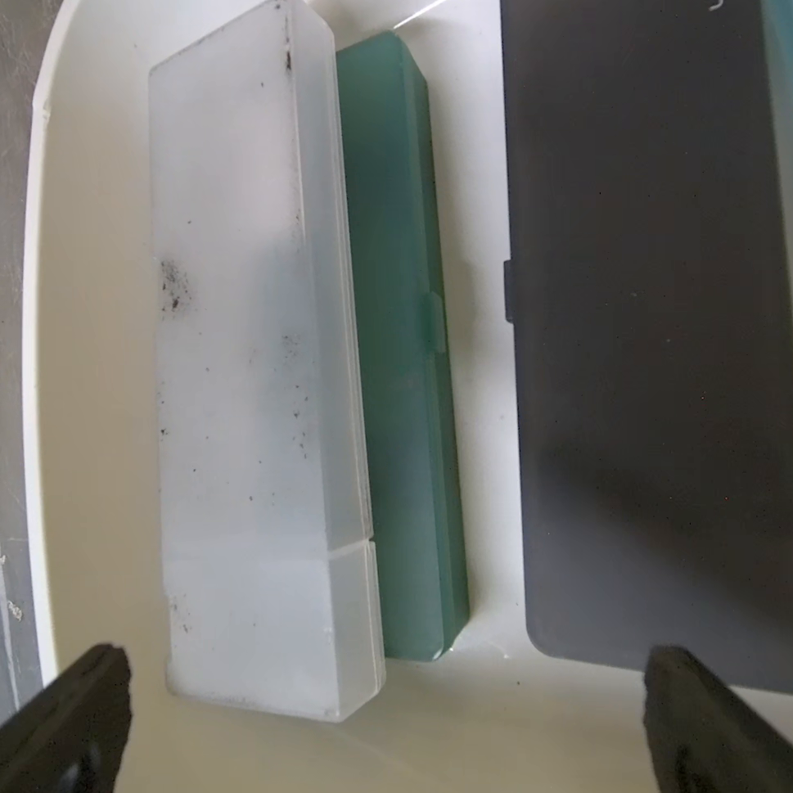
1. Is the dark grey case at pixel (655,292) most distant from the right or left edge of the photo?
left
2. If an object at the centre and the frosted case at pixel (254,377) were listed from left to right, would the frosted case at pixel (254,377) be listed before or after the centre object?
before
